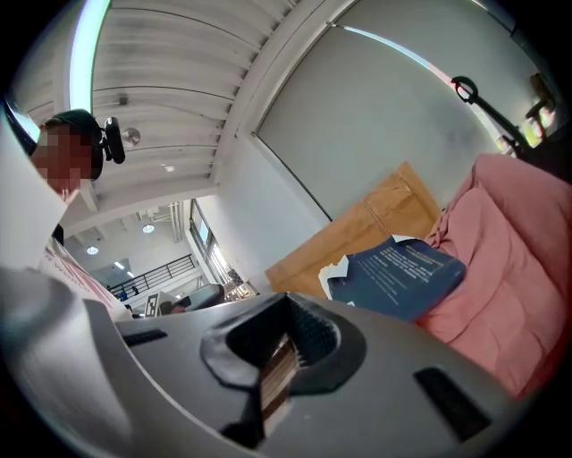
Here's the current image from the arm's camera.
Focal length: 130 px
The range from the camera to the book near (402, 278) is 0.18 meters.
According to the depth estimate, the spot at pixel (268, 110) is 1.34 meters from the camera.
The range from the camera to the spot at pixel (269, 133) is 1.44 meters.
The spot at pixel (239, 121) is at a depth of 1.37 meters.
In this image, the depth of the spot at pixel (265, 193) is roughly 1.49 meters.
